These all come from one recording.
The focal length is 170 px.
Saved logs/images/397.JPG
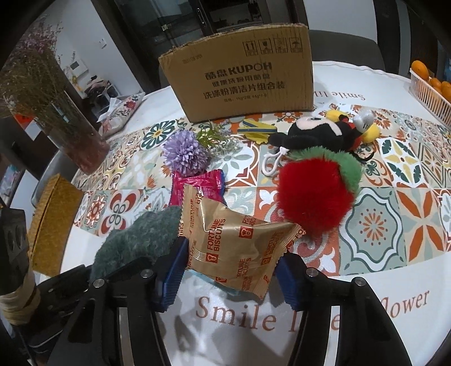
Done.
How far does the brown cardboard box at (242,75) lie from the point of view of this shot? approx. 8.5 inches
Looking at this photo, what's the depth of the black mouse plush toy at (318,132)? approx. 5.8 inches
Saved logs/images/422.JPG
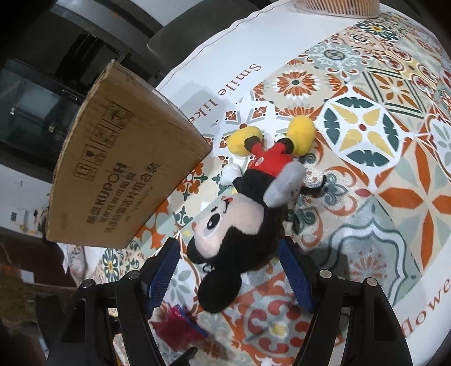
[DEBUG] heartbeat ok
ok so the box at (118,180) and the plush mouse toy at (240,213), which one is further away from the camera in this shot the box
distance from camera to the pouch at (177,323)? approx. 5.9 inches
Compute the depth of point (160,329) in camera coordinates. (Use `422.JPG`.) approx. 5.9 inches
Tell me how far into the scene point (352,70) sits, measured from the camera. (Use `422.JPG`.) approx. 5.3 inches
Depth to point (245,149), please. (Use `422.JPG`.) approx. 6.4 inches
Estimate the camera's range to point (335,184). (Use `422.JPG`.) approx. 5.1 inches
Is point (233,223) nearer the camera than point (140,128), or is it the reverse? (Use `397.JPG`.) point (233,223)
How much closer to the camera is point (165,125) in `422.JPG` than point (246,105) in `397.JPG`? 4.8 inches
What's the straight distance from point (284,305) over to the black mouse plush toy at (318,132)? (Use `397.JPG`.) approx. 6.6 inches
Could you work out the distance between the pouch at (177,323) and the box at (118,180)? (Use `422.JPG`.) approx. 6.7 inches
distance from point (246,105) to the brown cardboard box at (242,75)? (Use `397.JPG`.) approx. 2.3 inches
